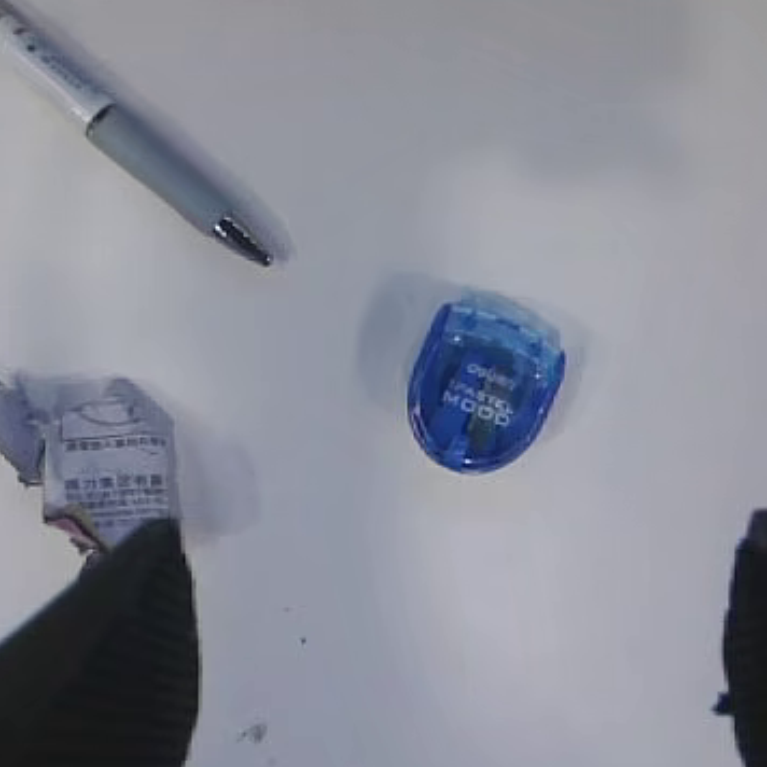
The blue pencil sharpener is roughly 1.4 inches across.
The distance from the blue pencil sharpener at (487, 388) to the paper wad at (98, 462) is 3.9 inches.
